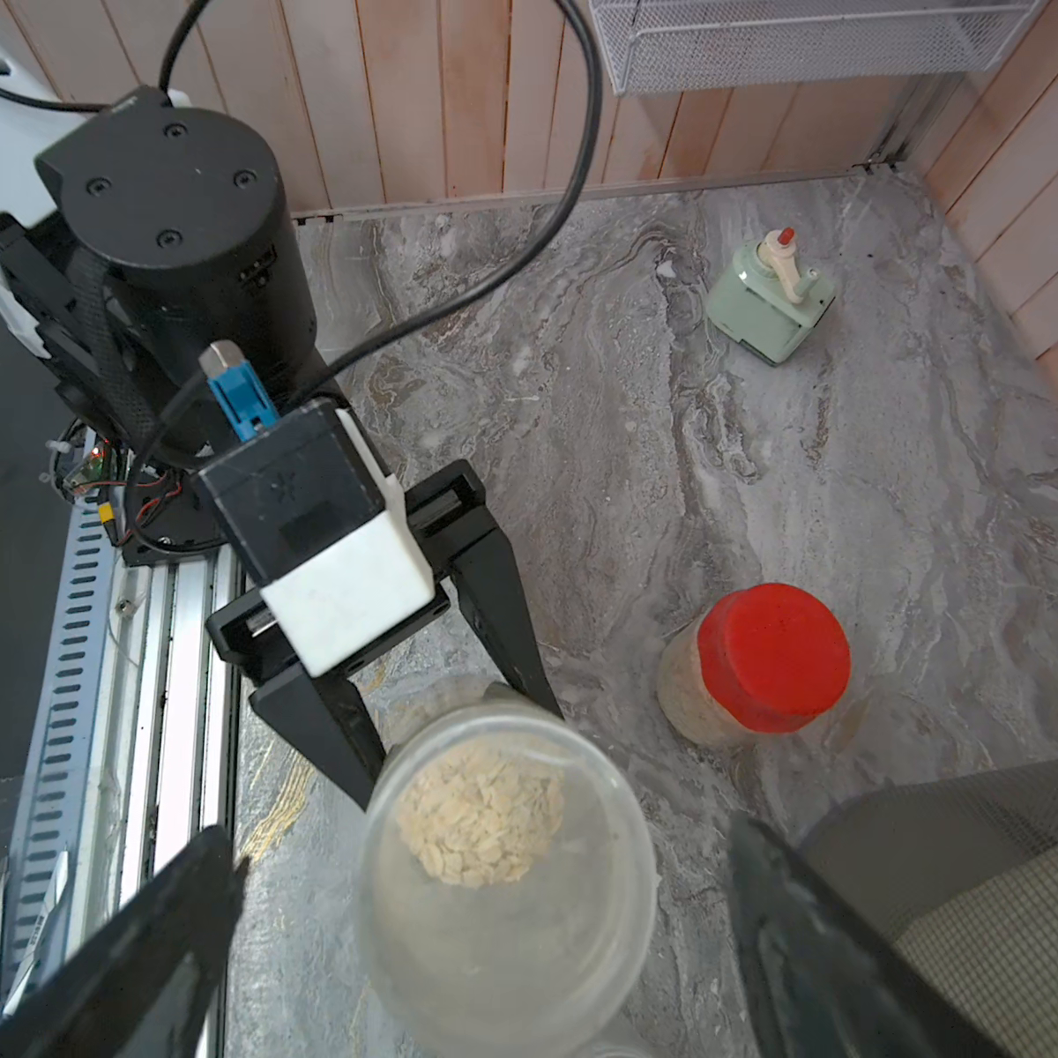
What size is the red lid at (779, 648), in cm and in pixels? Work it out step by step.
Physical span: about 7.1 cm
Opposite edges: (723, 705), (823, 605)
Span in the image = sqrt((823 - 723)^2 + (705 - 605)^2) = 141 px
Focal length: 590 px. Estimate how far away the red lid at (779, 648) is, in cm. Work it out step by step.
Distance from the camera = focal length * physical span / span in the image = 590 * 7.1 / 141 = 29.7 cm
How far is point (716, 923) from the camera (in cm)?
36.6
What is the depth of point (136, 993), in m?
0.069
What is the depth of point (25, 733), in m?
0.405
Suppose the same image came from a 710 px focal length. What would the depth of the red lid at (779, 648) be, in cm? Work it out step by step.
Distance from the camera = focal length * physical span / span in the image = 710 * 7.1 / 141 = 35.8 cm
